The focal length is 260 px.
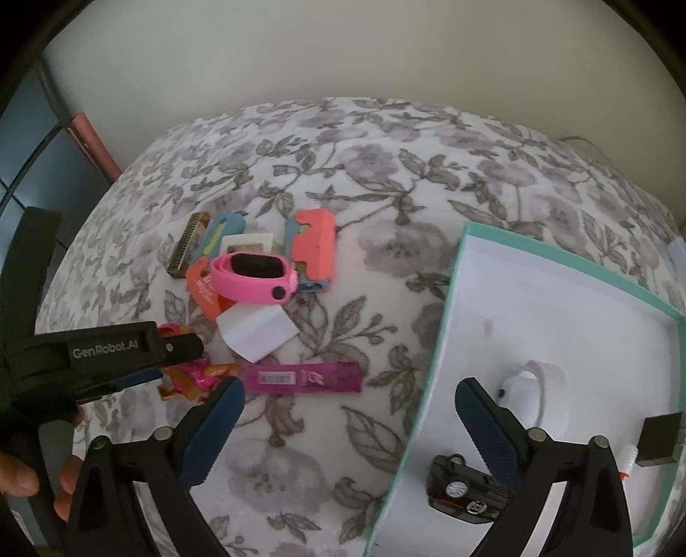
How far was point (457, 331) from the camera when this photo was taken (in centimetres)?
16.4

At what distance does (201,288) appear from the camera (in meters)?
0.191

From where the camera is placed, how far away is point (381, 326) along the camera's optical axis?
17.8 centimetres

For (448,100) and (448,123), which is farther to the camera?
(448,100)

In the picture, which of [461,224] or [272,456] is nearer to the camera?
[272,456]

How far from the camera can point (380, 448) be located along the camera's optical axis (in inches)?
5.67

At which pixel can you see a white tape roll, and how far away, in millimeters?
(540, 393), 101 millimeters

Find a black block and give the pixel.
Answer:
[662, 436]

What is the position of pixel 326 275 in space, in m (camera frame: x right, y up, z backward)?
(-0.015, 0.018, -0.183)

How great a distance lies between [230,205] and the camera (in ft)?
0.848

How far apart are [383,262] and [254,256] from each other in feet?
0.315

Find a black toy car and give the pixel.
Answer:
(464, 495)

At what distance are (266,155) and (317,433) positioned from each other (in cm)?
32.7

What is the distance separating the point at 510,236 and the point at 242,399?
193mm

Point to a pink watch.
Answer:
[257, 279]

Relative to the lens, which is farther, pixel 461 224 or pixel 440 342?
pixel 461 224

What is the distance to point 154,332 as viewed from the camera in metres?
0.102

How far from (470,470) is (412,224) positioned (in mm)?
186

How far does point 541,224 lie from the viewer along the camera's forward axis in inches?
7.45

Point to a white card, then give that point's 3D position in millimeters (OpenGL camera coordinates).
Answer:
(254, 330), at (-56, -17, -152)

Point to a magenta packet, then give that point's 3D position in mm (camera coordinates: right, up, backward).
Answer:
[299,377], at (-29, -45, -152)

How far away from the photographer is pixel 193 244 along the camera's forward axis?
23.8 centimetres

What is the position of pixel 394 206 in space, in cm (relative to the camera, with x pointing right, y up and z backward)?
(4.2, 8.5, -22.1)
